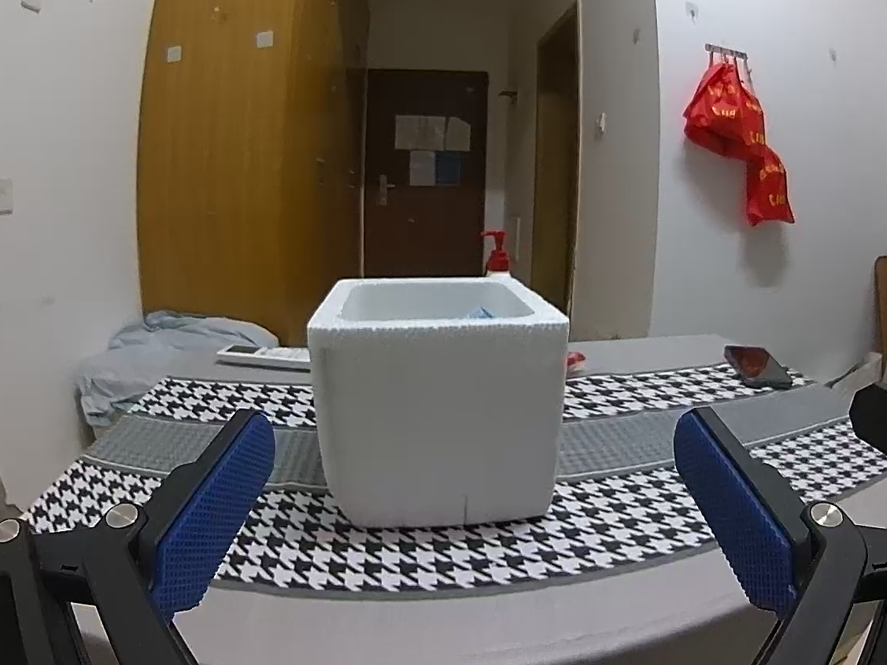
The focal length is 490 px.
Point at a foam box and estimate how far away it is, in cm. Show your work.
Location: (436, 405)
Opposite edges: (315, 405), (563, 398)
Apparent size = √((563 − 315)² + (405 − 398)²) = 248 px
Physical size ≈ 17.0 cm
Distance from the camera = focal length × physical size / apparent size = 490 × 17.0 / 248 = 33.6 cm
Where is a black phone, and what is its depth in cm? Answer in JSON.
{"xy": [755, 367], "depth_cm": 63.3}
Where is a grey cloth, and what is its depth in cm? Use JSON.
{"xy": [143, 352], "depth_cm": 124.4}
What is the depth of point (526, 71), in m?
3.363
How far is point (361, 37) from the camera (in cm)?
340.0
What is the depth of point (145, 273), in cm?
149.6
